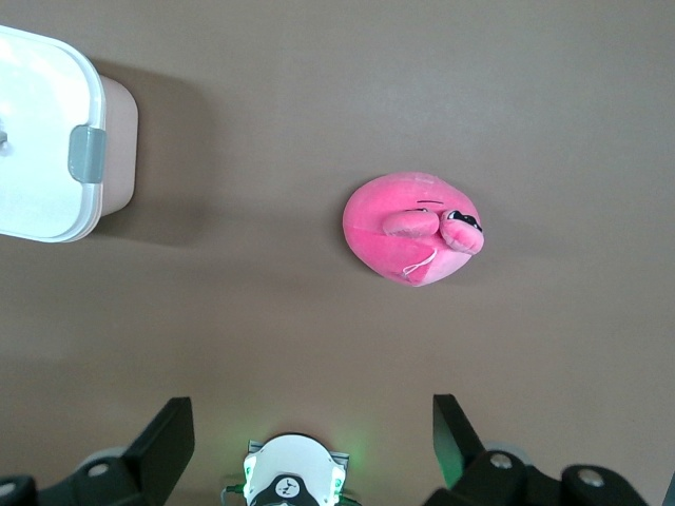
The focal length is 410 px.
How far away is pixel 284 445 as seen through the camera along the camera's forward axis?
0.726m

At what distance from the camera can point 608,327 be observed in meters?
0.660

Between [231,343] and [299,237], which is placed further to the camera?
[231,343]

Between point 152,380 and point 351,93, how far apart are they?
1.948ft

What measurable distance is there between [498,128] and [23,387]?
0.929 m

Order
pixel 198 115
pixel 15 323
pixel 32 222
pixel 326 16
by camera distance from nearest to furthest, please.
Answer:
pixel 32 222, pixel 326 16, pixel 198 115, pixel 15 323

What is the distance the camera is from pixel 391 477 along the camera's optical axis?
75.2 cm

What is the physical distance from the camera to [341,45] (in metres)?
0.576

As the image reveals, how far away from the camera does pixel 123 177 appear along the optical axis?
0.583 m

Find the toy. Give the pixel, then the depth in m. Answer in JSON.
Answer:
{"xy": [406, 227], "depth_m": 0.446}

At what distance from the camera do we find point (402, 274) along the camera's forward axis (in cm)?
53.5

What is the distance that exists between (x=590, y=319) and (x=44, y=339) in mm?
932

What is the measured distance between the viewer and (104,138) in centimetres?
48.8

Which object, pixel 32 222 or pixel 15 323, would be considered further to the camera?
pixel 15 323

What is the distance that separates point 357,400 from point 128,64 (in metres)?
0.646

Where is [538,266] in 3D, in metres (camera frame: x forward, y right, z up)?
(0.641, 0.313, -0.018)

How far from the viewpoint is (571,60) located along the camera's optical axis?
22.28 inches

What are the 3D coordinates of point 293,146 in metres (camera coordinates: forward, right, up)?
(0.614, -0.070, 0.164)
